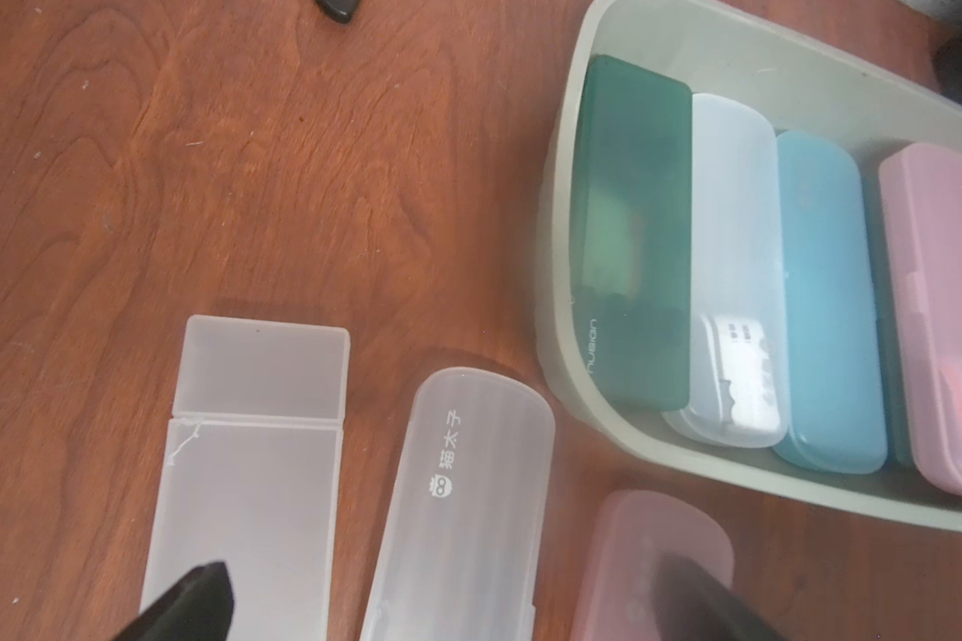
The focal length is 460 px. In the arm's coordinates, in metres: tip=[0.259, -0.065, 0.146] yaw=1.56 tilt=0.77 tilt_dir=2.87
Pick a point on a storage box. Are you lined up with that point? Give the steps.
Storage box: at (817, 90)
Where the gripper would land if lowered straight down: (380, 503)
Offset right in the image ≈ 0.276 m
Offset up in the image ≈ 0.239 m
Image right, in the arm's axes = (cos(yaw), sin(yaw)) = (cos(1.56), sin(1.56)) = (0.011, 1.000)
Image up, in the arm's axes = (-sin(yaw), cos(yaw)) = (-1.000, 0.011)
Move = offset right × image right + offset up × image up = 0.276 × (0.011, 1.000) + 0.239 × (-1.000, 0.011) = (-0.236, 0.279) m
Target = tip + move = (0.259, -0.065) + (-0.236, 0.279) = (0.023, 0.214) m
Length of the move = √((-0.236)² + 0.279²) = 0.365 m
Lined up (within 0.02 m)? 0.365 ≥ 0.02, so no
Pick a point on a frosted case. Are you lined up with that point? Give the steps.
Frosted case: at (450, 613)
Where the gripper would land if lowered straight down: (380, 503)
Offset right in the image ≈ 0.032 m
Offset up in the image ≈ -0.045 m
Image right, in the arm's axes = (cos(yaw), sin(yaw)) = (cos(1.56), sin(1.56)) = (0.011, 1.000)
Image up, in the arm's axes = (-sin(yaw), cos(yaw)) = (-1.000, 0.011)
Move = offset right × image right + offset up × image up = 0.032 × (0.011, 1.000) + (-0.045) × (-1.000, 0.011) = (0.045, 0.032) m
Target = tip + move = (0.259, -0.065) + (0.045, 0.032) = (0.304, -0.033) m
Length of the move = √(0.045² + 0.032²) = 0.055 m
Lined up (within 0.02 m)? 0.055 ≥ 0.02, so no
